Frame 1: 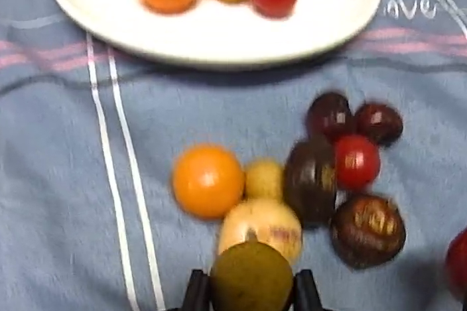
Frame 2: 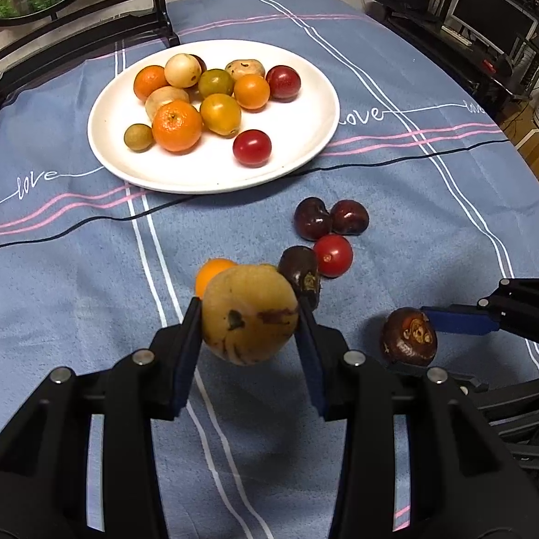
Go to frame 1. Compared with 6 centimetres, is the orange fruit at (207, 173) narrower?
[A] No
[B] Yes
B

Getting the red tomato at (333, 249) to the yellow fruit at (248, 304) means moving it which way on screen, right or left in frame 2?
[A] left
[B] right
A

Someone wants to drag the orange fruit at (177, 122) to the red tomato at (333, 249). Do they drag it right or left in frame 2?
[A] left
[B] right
B

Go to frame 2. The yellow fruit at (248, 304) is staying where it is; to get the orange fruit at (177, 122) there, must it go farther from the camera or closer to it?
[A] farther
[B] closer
B

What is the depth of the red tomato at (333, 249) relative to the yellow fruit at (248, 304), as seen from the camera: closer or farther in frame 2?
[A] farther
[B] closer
A

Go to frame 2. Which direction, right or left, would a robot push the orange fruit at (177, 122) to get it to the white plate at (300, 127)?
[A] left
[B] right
B

